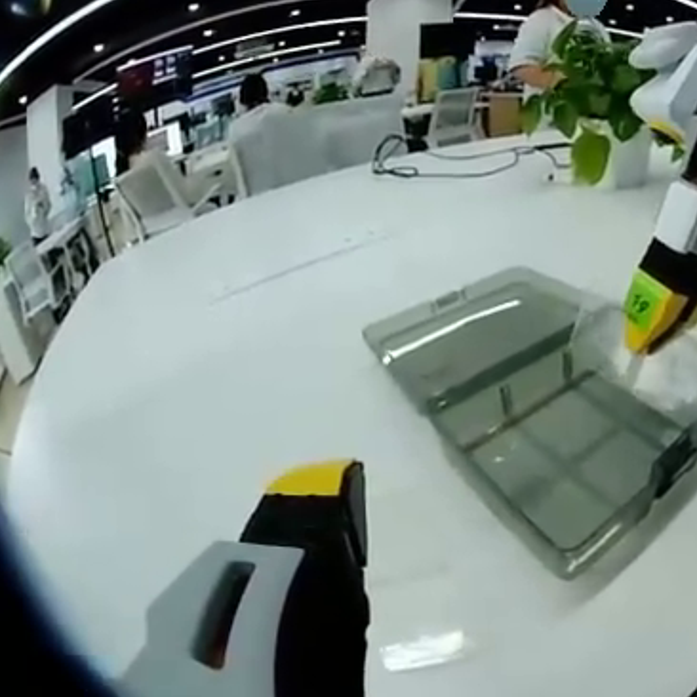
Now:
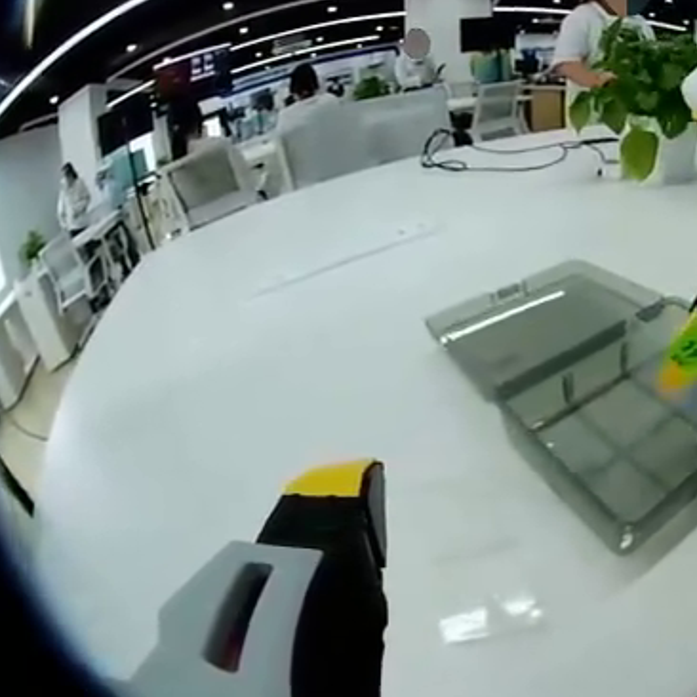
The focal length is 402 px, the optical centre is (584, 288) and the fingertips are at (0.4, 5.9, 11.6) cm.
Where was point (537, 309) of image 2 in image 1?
[486, 319]
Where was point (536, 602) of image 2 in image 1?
[477, 630]
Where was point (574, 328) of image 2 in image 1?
[515, 337]
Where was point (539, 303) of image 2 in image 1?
[489, 314]
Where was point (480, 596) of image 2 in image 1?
[421, 623]
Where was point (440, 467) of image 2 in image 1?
[380, 485]
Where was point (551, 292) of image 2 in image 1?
[499, 301]
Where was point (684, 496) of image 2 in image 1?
[630, 516]
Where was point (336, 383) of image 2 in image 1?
[277, 396]
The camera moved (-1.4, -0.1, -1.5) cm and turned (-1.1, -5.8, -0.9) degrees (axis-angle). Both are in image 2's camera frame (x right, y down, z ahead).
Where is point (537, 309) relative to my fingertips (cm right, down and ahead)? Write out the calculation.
Match in image 1: (486, 319)
Lens distortion: too large to triangulate
Depth ≈ 32.8 cm
Right of the camera = (x − centre x) × depth ÷ focal length = (537 − 584) × 32.8 ÷ 402 = -3.8 cm
Down from the camera = (y − centre y) × depth ÷ focal length = (309 − 288) × 32.8 ÷ 402 = 1.7 cm
Offset = (right, down, depth) − fingertips = (-3.8, 1.7, 32.8) − (0.4, 5.9, 11.6) = (-4.2, -4.2, 21.2) cm
Is that point where the fingertips would close? no
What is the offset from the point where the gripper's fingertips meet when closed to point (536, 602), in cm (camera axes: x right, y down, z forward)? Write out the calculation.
Match in image 1: (477, 630)
Lens distortion: too large to triangulate
Depth ≈ 15.1 cm
Right of the camera ≈ -2.4 cm
Down from the camera ≈ 15.4 cm
Offset = (right, down, depth) − fingertips = (-2.4, 15.4, 15.1) − (0.4, 5.9, 11.6) = (-2.8, 9.5, 3.5) cm
Is that point where the fingertips would close? no
